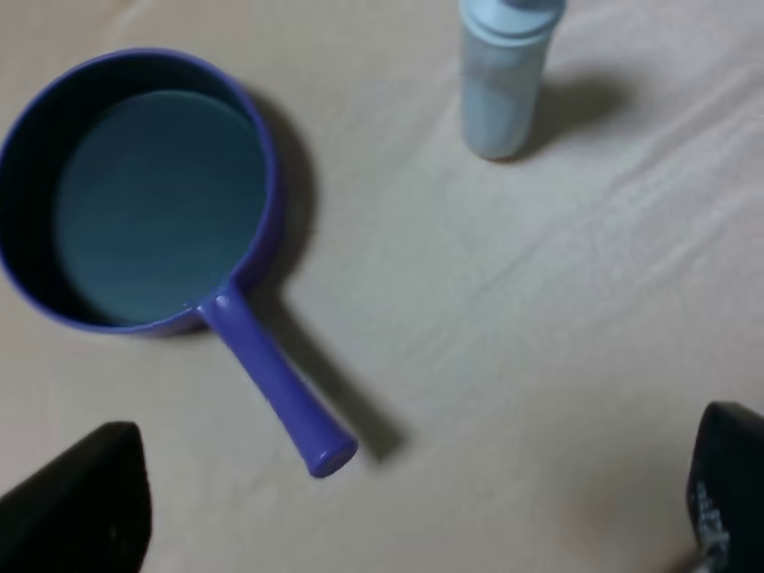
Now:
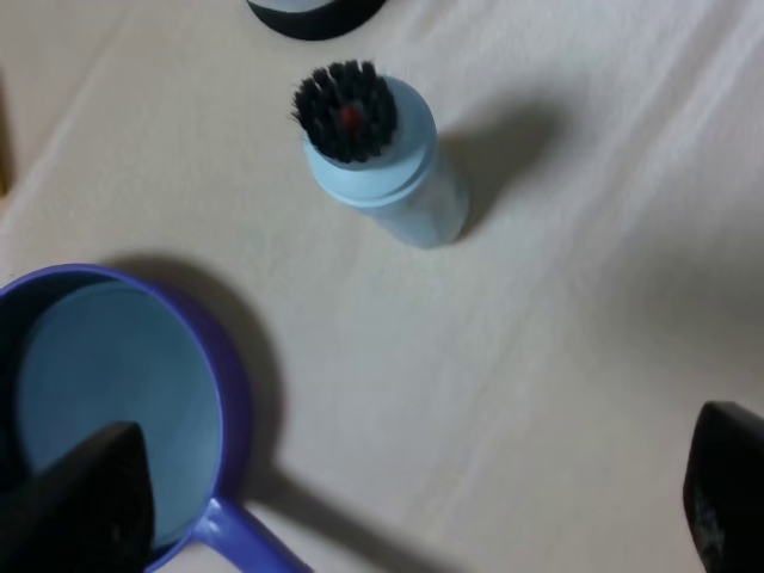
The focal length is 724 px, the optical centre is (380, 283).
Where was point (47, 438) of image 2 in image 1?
[82, 203]
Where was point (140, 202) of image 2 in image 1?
[247, 39]
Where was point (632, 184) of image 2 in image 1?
[665, 167]
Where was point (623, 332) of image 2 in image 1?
[617, 280]
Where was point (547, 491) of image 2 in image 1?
[508, 387]
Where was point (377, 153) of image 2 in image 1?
out of view
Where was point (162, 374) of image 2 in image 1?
[211, 184]
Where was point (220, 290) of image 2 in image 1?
[288, 134]
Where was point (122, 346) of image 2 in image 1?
[183, 150]
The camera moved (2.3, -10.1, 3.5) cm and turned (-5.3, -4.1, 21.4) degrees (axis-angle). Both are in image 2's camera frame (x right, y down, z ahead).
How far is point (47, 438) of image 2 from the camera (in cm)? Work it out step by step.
Same point in image 1: (82, 203)
Lens distortion: small
Without the rotation = (82, 203) rotated by (5.3, 4.1, -21.4) degrees = (117, 242)
Shift in y = 242 - 438 = -196 px
Pixels from centre = 242 - 283 = -41 px
Depth = (focal length · move down - pixels from centre · move ahead) / shift = (724 · (-10.1) - (-41) · 3.5) / (-196) = (-7312.4 - (-143.5)) / (-196) = -7168.9 / (-196) = 36.6 cm
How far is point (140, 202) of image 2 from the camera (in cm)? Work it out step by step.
Same point in image 1: (247, 39)
Lens distortion: small
Without the rotation = (247, 39) rotated by (5.3, 4.1, -21.4) degrees = (202, 26)
Shift in y = 26 - 202 = -176 px
Pixels from centre = 26 - 283 = -257 px
Depth = (focal length · move down - pixels from centre · move ahead) / shift = (724 · (-10.1) - (-257) · 3.5) / (-176) = (-7312.4 - (-899.5)) / (-176) = -6412.9 / (-176) = 36.4 cm
